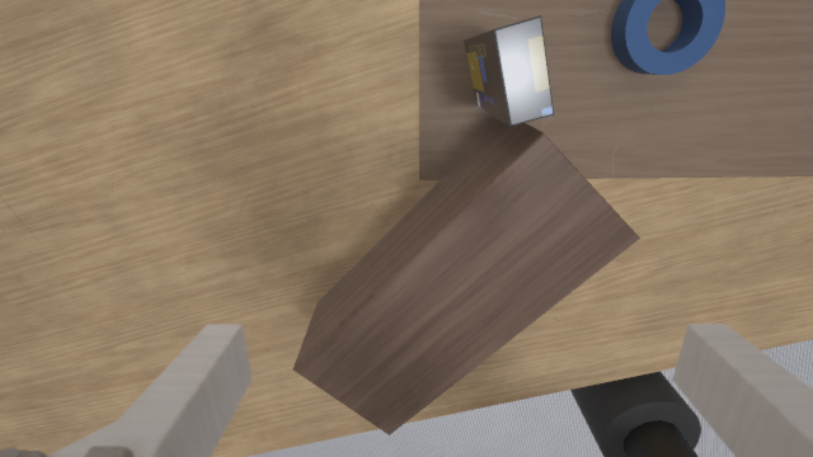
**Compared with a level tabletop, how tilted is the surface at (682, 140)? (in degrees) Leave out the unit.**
0

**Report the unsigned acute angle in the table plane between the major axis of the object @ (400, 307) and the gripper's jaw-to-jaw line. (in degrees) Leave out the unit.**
46

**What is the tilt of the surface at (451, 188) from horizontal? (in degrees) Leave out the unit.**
90

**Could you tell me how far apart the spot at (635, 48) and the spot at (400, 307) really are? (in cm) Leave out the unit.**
21

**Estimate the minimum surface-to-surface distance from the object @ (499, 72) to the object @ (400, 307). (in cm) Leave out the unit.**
1

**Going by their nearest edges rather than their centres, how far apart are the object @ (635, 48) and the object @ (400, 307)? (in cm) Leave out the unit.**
7

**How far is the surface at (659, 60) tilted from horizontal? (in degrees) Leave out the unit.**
0

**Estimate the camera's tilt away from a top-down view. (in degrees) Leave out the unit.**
22

